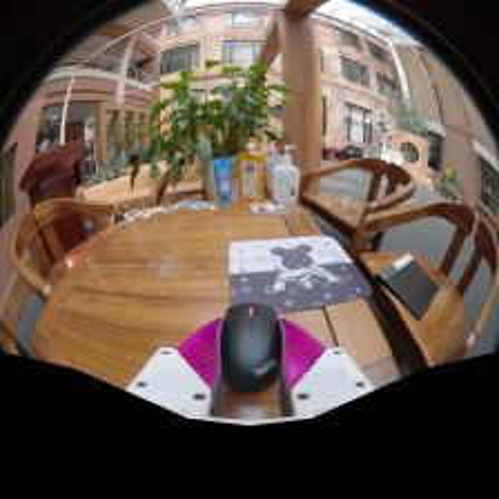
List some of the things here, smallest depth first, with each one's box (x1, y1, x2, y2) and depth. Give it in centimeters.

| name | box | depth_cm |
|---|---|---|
| bear print mouse pad | [229, 236, 372, 312] | 34.6 |
| yellow liquid bottle | [238, 138, 265, 205] | 57.1 |
| blue tube | [212, 156, 234, 205] | 58.5 |
| white pump bottle | [272, 145, 301, 205] | 60.9 |
| wooden chair | [301, 158, 417, 238] | 101.8 |
| wooden chair | [78, 163, 203, 207] | 167.8 |

